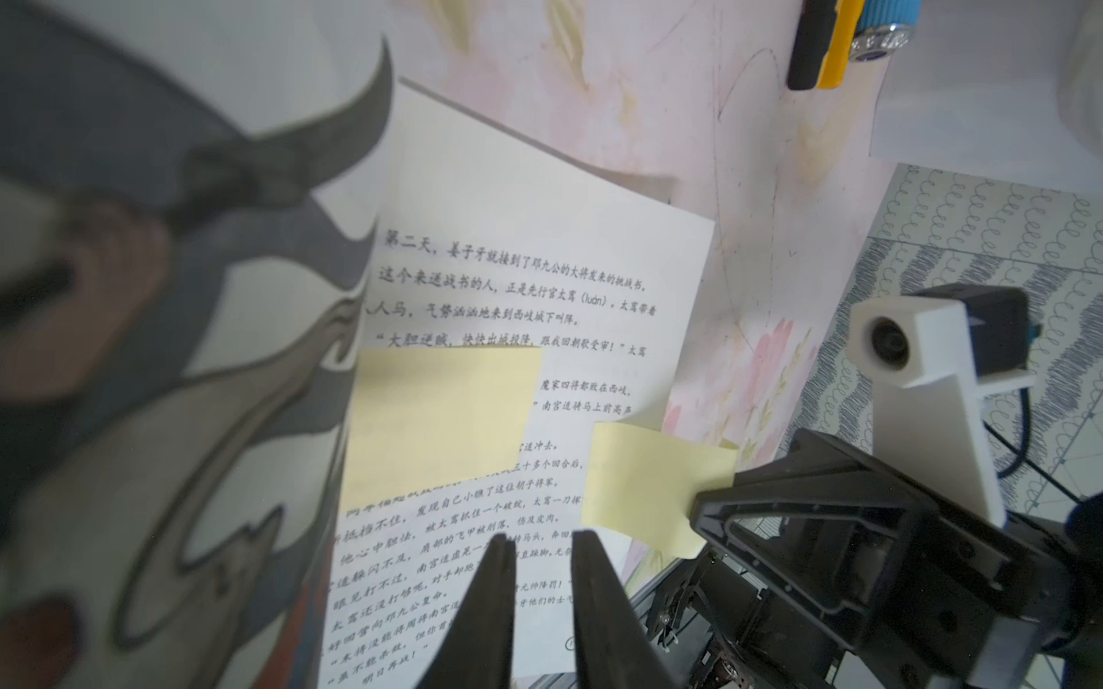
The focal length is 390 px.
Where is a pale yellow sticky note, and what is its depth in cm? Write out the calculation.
Pixel: (650, 488)
Edges: (643, 543), (668, 435)
Size in pixels = √((668 − 643)² + (543 − 435)²) = 111 px
Actual size ≈ 5.4 cm
Distance = focal length × actual size ÷ size in pixels = 390 × 5.4 ÷ 111 = 19.0 cm
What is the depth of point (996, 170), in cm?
33.7
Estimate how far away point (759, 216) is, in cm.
25.2
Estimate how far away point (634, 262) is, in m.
0.174
